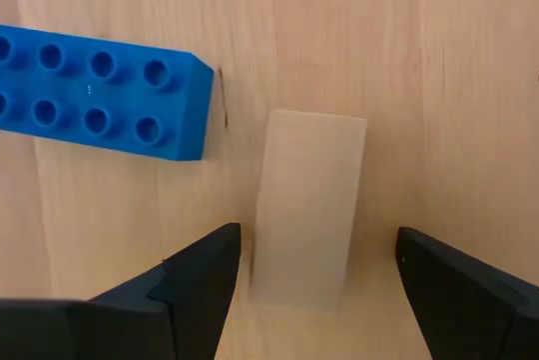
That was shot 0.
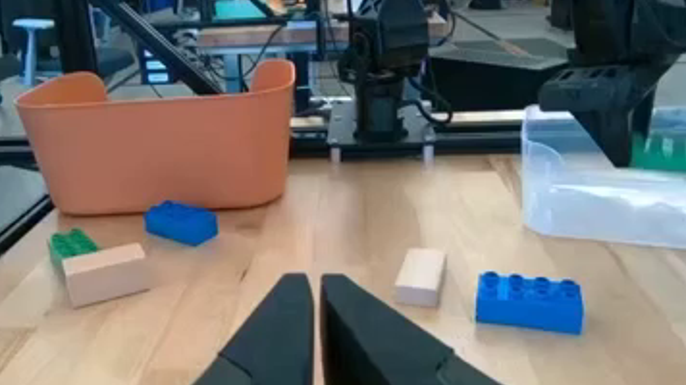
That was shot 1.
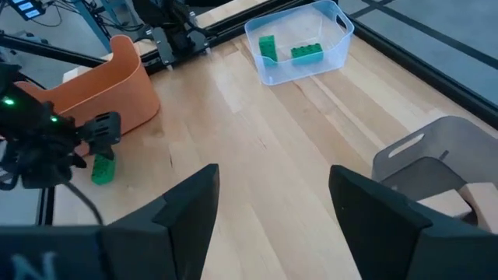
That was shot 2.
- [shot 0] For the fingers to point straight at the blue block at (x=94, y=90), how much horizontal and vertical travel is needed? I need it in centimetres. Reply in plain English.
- To line the gripper up with the blue block at (x=94, y=90), it should move 6.7 centimeters to the left and 4.9 centimeters up.
